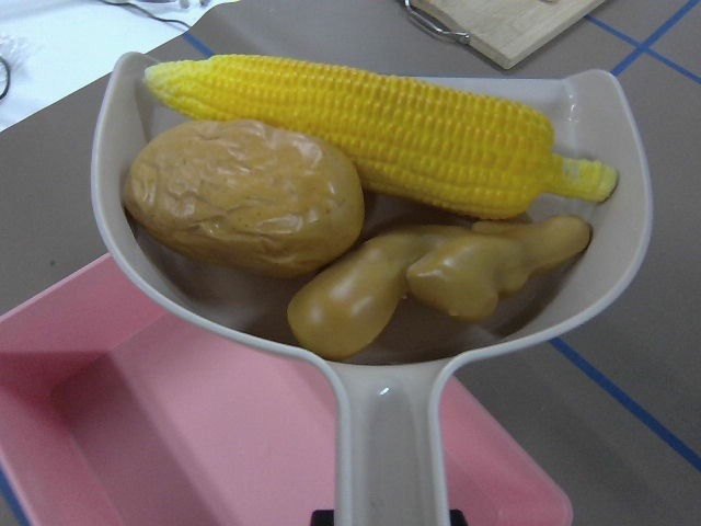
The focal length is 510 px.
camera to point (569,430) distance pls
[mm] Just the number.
406

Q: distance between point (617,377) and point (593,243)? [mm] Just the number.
269

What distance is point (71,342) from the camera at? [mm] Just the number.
387

